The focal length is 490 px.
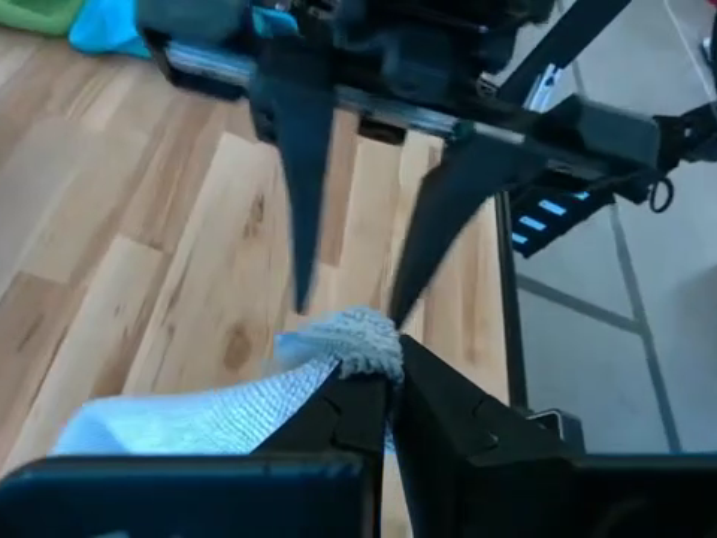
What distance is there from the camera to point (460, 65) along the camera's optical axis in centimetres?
16.8

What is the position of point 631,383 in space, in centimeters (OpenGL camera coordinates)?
(103.3, -43.4, -184.2)

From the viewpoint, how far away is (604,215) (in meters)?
2.364

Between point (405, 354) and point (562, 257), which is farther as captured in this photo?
point (562, 257)

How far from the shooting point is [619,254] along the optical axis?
2.247 metres

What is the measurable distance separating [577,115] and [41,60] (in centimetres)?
42.2

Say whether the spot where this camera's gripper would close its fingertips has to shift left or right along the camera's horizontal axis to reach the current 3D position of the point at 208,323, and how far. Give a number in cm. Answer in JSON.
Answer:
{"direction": "left", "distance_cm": 11.7}

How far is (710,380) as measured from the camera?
2077 mm

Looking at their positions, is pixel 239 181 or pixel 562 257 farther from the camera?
pixel 562 257

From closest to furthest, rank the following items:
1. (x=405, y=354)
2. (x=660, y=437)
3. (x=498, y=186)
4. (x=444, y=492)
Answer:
(x=444, y=492) → (x=405, y=354) → (x=498, y=186) → (x=660, y=437)

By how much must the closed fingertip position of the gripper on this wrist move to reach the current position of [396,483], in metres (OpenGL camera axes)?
(0.020, -0.137, -0.244)

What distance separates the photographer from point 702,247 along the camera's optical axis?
8.711ft

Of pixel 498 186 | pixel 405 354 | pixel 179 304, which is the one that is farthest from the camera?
pixel 179 304

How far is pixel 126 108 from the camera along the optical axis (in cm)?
40.7

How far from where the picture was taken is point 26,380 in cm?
27.9

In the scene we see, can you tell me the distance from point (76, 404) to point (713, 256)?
3178 millimetres

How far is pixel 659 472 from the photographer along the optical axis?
0.035m

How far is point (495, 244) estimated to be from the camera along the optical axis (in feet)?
1.772

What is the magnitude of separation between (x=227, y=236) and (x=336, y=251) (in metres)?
0.098

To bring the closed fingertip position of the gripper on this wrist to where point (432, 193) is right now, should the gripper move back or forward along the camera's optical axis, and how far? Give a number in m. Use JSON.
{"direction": "forward", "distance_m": 0.067}

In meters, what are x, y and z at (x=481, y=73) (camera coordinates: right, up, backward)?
(0.044, 0.070, -0.176)

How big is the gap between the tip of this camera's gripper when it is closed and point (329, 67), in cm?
10.6

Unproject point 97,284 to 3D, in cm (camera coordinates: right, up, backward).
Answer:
(-17.9, -1.1, -32.6)

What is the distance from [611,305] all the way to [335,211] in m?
1.914

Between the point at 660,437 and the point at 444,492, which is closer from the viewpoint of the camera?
the point at 444,492

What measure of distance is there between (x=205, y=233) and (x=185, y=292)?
5.4 centimetres

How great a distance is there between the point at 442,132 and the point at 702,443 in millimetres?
2225
